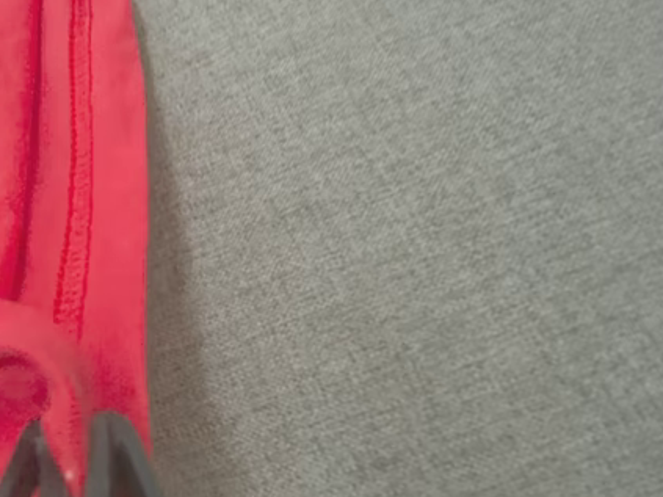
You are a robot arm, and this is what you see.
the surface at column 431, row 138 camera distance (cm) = 17.2
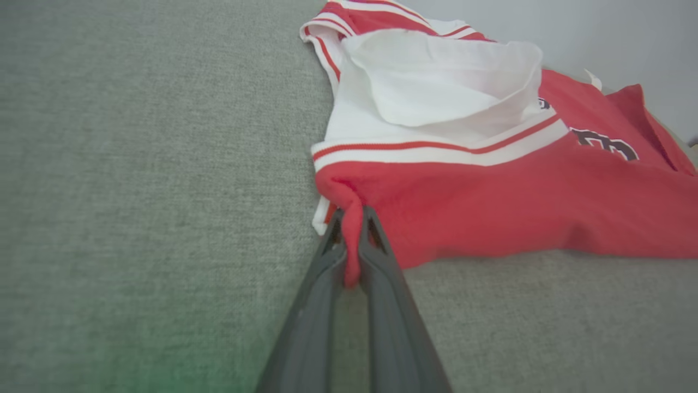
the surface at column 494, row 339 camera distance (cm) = 10.8
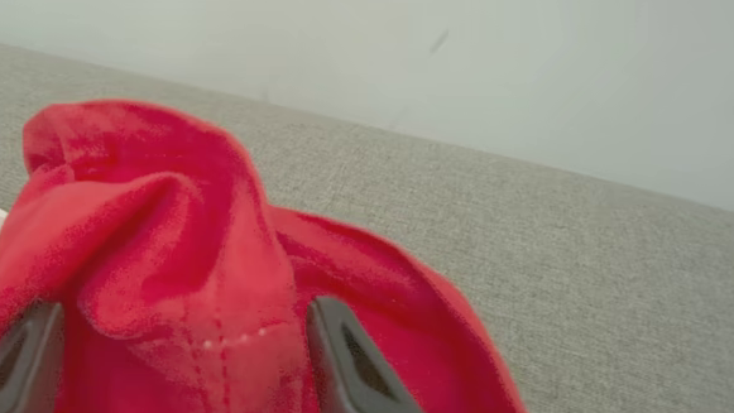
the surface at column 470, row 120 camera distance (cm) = 49.6
